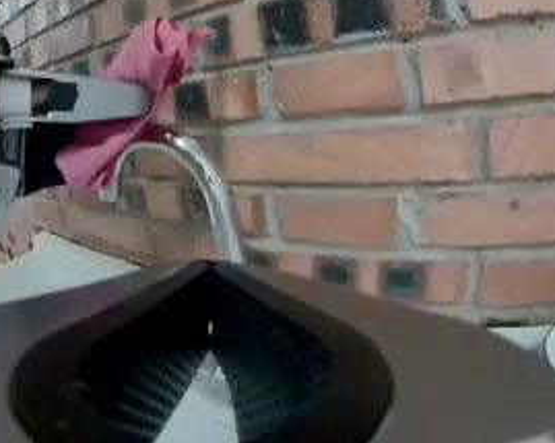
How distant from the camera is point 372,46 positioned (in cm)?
22.3

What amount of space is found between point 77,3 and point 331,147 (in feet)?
1.31

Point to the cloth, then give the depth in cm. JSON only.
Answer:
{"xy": [151, 50], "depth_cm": 17.7}

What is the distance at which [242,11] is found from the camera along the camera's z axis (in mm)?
241

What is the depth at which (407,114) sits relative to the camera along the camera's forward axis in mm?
239

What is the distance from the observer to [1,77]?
0.397ft

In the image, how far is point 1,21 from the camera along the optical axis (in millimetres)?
383

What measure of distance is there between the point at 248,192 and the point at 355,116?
0.438 ft

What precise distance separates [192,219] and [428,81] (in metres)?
0.29

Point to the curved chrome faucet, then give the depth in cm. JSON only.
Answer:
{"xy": [194, 165], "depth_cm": 23.8}

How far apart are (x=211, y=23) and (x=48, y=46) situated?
0.33 m

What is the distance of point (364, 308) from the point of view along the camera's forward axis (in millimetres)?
91

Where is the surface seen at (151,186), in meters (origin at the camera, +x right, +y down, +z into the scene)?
(-0.159, -0.039, 0.378)

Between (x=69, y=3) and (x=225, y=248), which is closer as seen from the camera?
(x=225, y=248)

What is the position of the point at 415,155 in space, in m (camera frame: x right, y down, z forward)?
(0.115, -0.049, 0.252)

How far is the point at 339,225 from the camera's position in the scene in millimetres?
304

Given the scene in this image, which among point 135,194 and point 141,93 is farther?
point 135,194

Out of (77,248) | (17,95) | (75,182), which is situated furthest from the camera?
(77,248)

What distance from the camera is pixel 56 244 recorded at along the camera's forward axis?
0.52m
